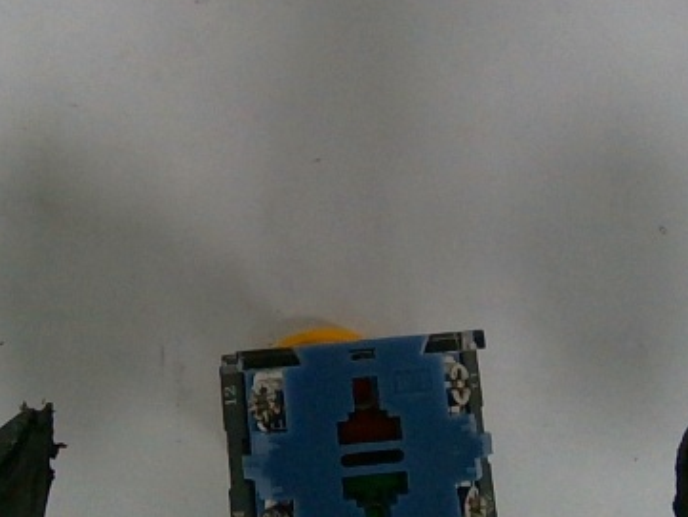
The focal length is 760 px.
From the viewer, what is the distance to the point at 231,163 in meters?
0.175

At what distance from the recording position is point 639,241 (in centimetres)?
18.3

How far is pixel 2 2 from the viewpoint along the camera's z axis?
0.572ft

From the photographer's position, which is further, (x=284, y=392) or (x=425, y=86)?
(x=425, y=86)

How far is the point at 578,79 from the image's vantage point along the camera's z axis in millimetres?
187

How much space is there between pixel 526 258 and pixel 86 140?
105mm

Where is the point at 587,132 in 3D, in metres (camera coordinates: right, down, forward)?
(0.058, -0.030, 0.185)

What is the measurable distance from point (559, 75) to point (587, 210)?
0.034 meters

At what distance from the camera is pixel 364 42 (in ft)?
0.599

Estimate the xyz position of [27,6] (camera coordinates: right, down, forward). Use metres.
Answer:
(-0.075, -0.060, 0.175)

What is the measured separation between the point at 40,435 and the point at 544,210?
0.127m

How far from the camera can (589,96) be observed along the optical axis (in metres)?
0.187

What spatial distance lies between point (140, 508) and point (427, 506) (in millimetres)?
89

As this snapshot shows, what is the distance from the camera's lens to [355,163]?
0.178 meters

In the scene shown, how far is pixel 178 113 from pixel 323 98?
34mm

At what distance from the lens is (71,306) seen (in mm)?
166

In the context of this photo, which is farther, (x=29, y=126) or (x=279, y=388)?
(x=29, y=126)

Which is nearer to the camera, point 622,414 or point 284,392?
point 284,392

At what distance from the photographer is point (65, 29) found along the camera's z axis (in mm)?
175

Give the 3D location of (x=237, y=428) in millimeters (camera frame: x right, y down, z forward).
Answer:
(-14, 22, 97)
